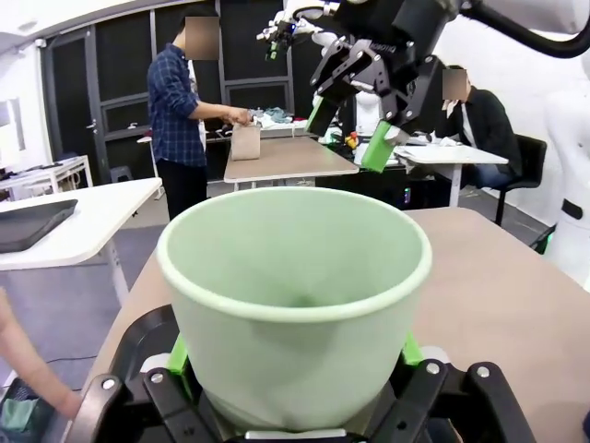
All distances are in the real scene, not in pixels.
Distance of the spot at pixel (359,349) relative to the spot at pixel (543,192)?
346.5cm
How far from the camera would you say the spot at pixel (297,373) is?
7.3cm
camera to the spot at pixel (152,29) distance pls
367.9cm
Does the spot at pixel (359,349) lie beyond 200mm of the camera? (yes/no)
No
